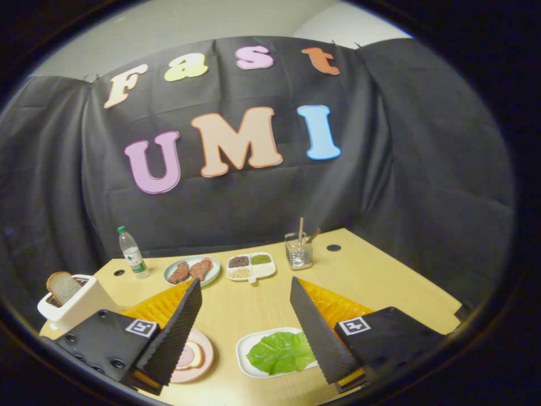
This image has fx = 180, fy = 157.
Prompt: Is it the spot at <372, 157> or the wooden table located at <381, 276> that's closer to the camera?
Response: wooden table located at <381, 276>

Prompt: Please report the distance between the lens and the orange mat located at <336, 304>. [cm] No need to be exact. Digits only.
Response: 9

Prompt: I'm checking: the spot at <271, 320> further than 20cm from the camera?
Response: yes

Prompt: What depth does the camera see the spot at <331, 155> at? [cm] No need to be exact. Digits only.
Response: 85

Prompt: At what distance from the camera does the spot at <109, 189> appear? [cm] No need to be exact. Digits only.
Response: 68

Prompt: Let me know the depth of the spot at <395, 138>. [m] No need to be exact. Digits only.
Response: 0.77

